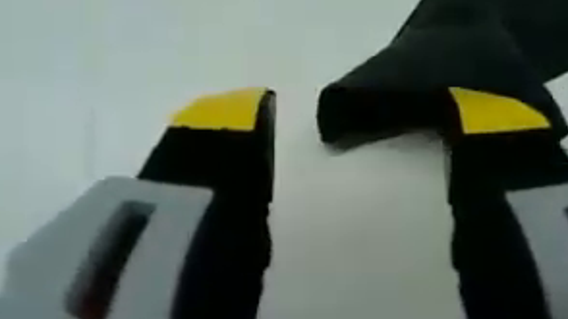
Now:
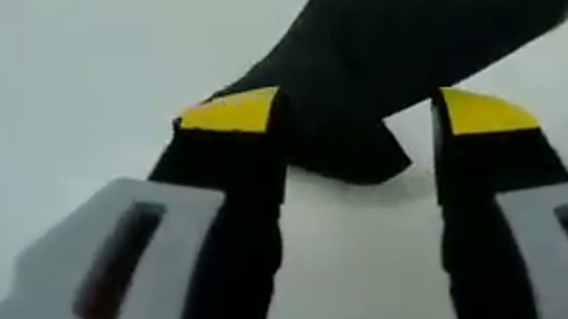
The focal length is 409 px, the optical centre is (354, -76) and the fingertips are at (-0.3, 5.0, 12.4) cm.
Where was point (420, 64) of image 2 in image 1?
[546, 53]
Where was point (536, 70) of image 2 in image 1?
out of view
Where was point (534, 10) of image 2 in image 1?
out of view
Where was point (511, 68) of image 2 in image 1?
out of view
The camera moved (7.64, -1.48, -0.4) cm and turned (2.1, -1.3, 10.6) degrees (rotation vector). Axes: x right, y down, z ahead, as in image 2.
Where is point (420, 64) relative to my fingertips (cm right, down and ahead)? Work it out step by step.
Same point in image 1: (546, 53)
Lens distortion: too large to triangulate
Depth by eye ≈ 17.6 cm
Right of the camera ≈ 3.0 cm
Down from the camera ≈ 6.3 cm
Offset = (right, down, depth) - fingertips = (3.0, 6.3, 17.6) - (-0.3, 5.0, 12.4) = (3.3, 1.3, 5.2) cm
Would the fingertips close on that exact spot? no
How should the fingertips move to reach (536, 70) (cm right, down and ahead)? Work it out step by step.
Same point in image 1: out of view, so can't triangulate
Depth by eye ≈ 16.7 cm
Right of the camera ≈ 8.4 cm
Down from the camera ≈ 6.7 cm
Offset = (right, down, depth) - fingertips = (8.4, 6.7, 16.7) - (-0.3, 5.0, 12.4) = (8.7, 1.7, 4.3) cm
Would the fingertips close on that exact spot? no
